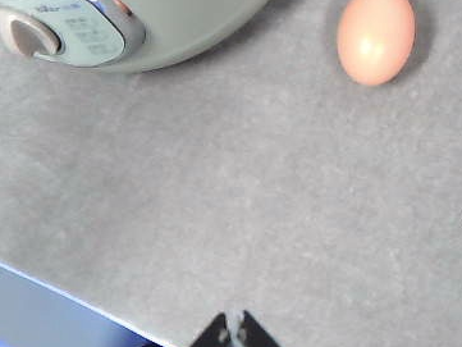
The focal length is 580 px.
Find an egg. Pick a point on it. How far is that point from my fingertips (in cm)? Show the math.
Where the fingertips would meet: at (233, 327), depth ~ 13.4 cm
Egg: at (375, 28), depth ~ 31.8 cm
Ahead = object depth - fingertip depth = 31.8 - 13.4 = 18.4 cm
Right of the fingertips ~ 7.8 cm
Down from the fingertips ~ -12.9 cm
Total distance = sqrt(ahead**2 + right**2 + down**2) = sqrt(18.4**2 + 7.8**2 + (-12.9)**2) = 23.8 cm
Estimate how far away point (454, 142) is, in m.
0.324
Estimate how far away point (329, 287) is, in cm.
32.8
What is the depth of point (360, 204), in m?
0.333
